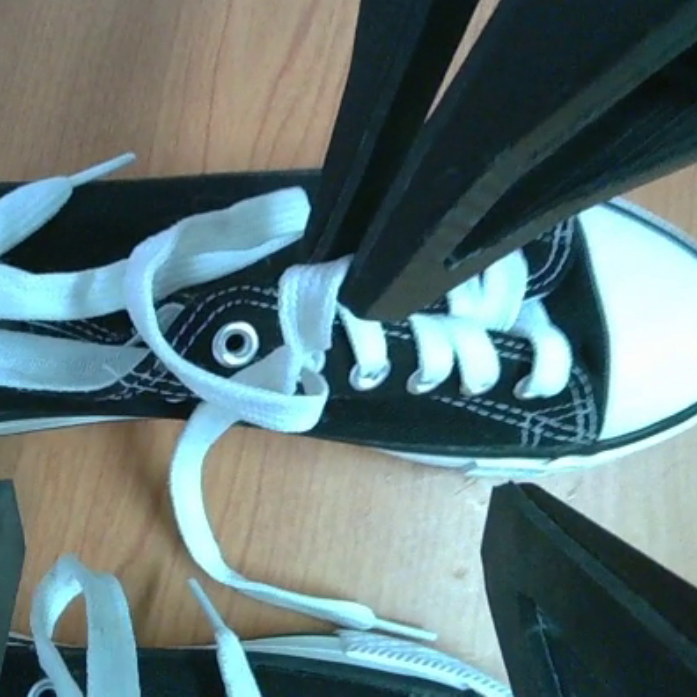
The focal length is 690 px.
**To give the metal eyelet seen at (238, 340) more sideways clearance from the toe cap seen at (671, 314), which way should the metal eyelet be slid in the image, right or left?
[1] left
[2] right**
1

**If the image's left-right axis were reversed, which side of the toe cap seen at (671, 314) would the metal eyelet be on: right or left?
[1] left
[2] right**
2

